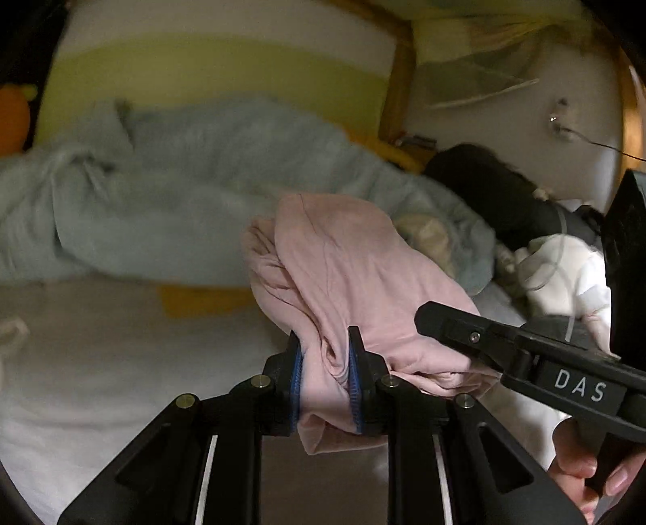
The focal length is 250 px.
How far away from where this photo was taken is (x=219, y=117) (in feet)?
1.57

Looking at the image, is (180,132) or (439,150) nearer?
(180,132)

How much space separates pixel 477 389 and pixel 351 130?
40.24 inches

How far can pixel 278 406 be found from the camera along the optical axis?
6.5cm

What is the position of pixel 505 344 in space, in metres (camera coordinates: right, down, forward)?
(0.084, 0.034, 0.087)

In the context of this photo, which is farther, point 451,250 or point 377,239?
point 451,250

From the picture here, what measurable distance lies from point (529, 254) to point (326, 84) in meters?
0.90

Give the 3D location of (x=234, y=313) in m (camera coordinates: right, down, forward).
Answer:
(-0.093, 0.046, 0.251)

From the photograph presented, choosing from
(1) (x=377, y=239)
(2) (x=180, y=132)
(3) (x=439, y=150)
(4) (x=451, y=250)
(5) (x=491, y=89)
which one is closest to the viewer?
(1) (x=377, y=239)

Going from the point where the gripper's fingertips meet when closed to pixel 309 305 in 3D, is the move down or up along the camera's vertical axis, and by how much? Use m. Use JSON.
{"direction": "up", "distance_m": 0.020}

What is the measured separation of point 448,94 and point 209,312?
3.254ft

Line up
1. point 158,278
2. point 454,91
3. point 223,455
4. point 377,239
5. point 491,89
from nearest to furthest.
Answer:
point 223,455, point 377,239, point 158,278, point 491,89, point 454,91

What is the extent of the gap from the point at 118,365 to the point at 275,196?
1.039ft

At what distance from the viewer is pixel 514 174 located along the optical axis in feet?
1.35

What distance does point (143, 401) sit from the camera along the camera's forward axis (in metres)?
0.14

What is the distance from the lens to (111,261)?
0.23 meters

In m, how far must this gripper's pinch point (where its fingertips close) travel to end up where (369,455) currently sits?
0.10

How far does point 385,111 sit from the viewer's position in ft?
3.10

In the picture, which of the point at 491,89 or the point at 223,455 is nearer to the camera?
the point at 223,455

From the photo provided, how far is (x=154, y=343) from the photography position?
0.19m

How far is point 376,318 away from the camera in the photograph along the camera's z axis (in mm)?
110

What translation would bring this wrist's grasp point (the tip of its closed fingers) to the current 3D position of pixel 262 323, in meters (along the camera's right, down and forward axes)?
(-0.060, 0.020, 0.115)

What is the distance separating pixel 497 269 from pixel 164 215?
0.57m

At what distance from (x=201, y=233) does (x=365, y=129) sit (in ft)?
3.17

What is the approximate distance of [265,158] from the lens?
44.4cm

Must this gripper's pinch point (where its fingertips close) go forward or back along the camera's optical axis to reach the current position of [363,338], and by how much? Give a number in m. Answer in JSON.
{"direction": "back", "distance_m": 0.025}

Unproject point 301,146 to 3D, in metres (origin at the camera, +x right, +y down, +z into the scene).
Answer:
(-0.041, -0.254, 0.465)
